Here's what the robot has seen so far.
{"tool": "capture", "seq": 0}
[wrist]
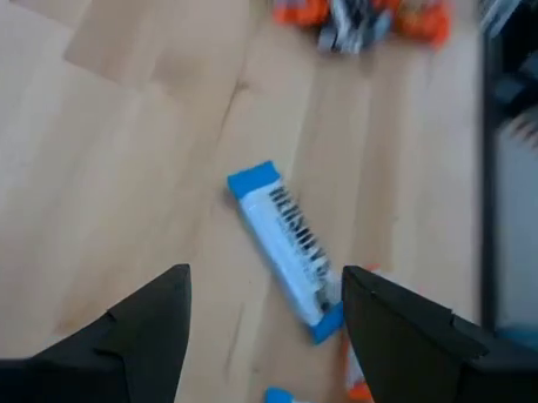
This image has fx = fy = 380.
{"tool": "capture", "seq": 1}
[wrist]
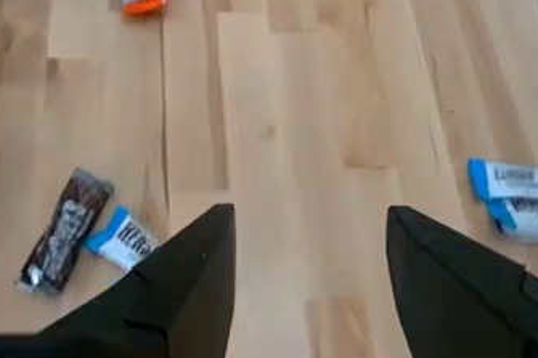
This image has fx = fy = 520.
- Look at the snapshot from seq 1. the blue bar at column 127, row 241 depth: 33.3 cm
